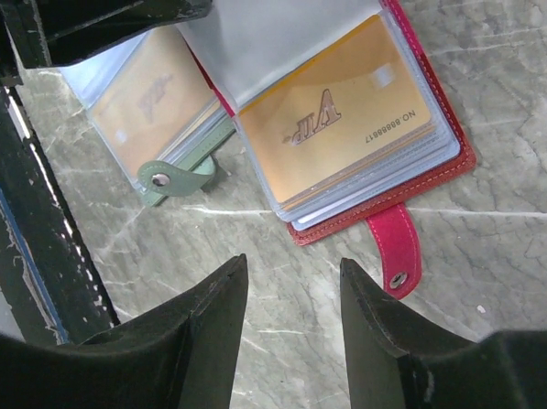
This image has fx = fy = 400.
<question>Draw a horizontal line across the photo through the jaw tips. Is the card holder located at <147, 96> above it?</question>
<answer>Yes</answer>
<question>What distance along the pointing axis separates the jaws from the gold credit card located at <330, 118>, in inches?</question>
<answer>3.0</answer>
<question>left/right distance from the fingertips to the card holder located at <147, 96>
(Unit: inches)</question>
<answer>left by 3.6</answer>
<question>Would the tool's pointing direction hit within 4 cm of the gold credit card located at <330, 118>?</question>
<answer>Yes</answer>
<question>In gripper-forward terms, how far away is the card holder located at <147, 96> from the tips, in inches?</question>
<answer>5.1</answer>
